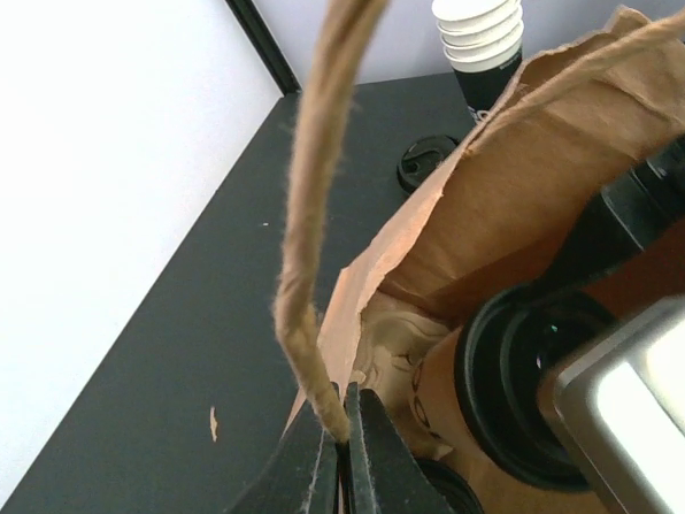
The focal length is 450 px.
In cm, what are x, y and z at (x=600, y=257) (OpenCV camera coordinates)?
(7.8, 0.0, 13.6)

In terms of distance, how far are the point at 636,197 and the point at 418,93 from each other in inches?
23.68

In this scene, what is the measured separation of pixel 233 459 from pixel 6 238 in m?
0.38

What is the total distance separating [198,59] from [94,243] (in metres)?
0.34

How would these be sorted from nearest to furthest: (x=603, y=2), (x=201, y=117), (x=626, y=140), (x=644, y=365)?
(x=644, y=365), (x=626, y=140), (x=603, y=2), (x=201, y=117)

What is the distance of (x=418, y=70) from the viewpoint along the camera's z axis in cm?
77.1

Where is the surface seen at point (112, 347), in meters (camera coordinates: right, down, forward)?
(-0.331, 0.130, 0.640)

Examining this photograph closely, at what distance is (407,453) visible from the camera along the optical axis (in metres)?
0.06

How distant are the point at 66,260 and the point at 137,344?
14.7 cm

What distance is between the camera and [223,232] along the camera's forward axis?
27.02 inches

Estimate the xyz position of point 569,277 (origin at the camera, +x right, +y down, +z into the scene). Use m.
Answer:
(0.078, 0.007, 0.155)

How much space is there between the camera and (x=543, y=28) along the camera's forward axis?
62.6 centimetres

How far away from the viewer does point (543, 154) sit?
0.613 ft

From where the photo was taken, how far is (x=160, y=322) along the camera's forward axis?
0.63 meters

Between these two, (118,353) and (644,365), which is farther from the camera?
(118,353)

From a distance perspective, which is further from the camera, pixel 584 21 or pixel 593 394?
pixel 584 21

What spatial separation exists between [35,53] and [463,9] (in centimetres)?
51.0

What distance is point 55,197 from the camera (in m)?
0.58

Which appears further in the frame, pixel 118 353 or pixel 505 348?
pixel 118 353

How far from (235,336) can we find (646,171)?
48.9 cm

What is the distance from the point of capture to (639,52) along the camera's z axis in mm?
148

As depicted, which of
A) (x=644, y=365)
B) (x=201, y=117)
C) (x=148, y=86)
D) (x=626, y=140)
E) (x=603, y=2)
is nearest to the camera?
(x=644, y=365)

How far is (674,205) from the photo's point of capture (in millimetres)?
128
